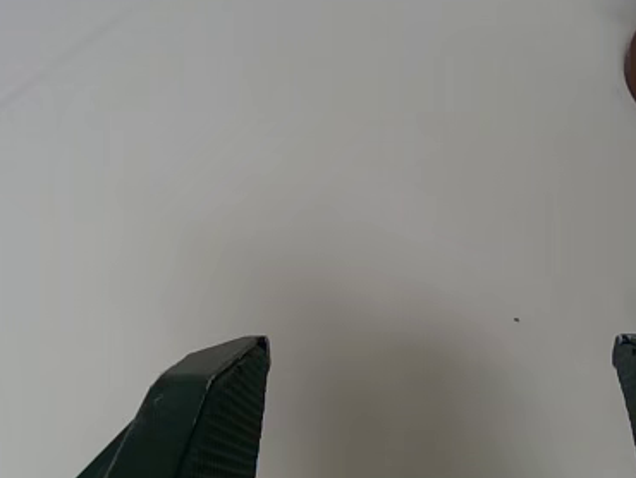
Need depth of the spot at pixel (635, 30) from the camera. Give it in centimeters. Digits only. 37.2
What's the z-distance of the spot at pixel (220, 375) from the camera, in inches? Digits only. 3.2
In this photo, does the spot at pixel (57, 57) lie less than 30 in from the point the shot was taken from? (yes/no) Yes.
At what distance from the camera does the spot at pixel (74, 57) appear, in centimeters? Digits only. 40.0
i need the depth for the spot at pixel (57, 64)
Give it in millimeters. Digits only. 399
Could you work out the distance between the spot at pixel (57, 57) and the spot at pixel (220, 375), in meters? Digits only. 0.367
